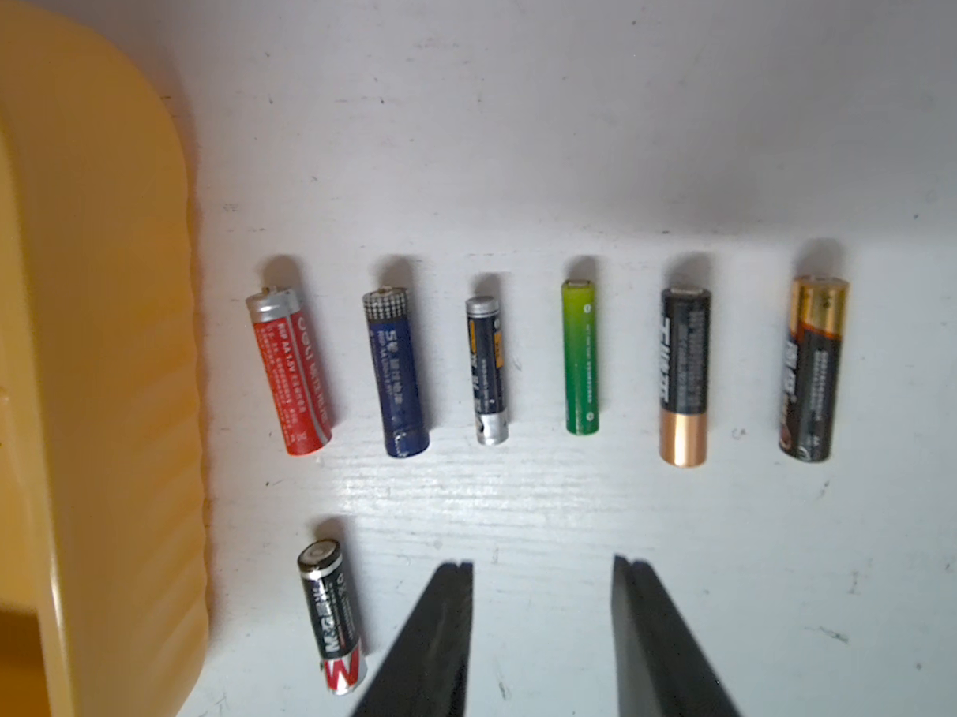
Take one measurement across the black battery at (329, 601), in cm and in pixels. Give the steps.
Actual size ≈ 5.0 cm
Edges: (315, 540), (350, 691)
Apparent size = √((350 − 315)² + (691 − 540)²) = 155 px
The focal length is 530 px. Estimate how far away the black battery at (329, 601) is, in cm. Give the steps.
Distance = focal length × actual size / apparent size = 530 × 5.0 / 155 = 17.1 cm
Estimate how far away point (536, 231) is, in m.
0.15
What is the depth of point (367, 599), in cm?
18.5
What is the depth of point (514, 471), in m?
0.17
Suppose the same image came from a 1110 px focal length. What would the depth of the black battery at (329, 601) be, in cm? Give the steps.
Distance = focal length × actual size / apparent size = 1110 × 5.0 / 155 = 35.8 cm
